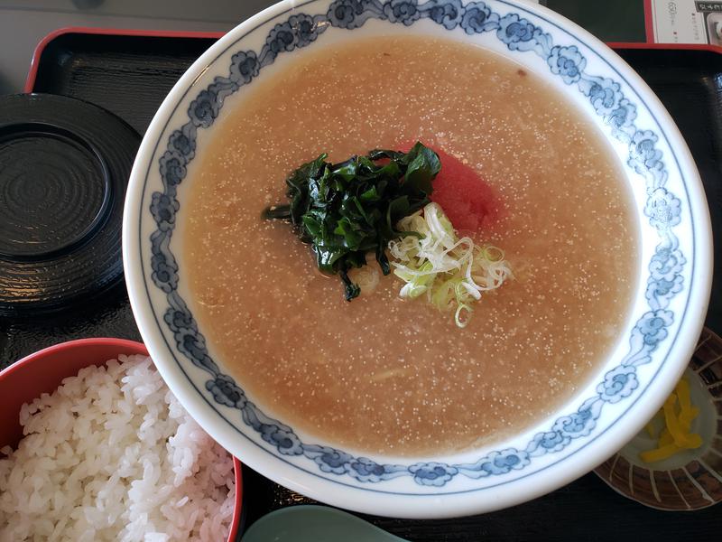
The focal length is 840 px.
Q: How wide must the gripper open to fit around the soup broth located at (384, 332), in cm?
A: 17 centimetres
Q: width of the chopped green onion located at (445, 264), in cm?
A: 4 centimetres
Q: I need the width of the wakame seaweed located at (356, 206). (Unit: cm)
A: 6 centimetres
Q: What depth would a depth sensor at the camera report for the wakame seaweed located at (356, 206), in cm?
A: 31 centimetres
